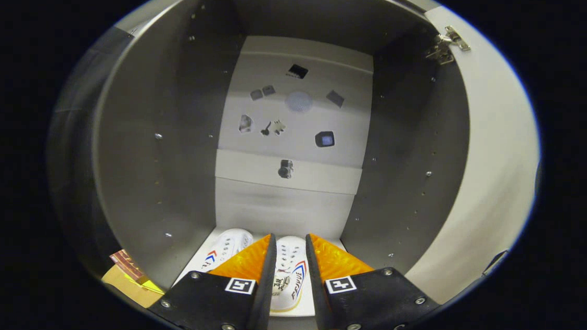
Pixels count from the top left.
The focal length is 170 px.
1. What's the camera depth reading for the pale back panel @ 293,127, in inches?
14.1in
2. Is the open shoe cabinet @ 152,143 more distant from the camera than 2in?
yes
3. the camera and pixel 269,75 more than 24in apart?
no
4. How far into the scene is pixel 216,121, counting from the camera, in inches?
12.2in
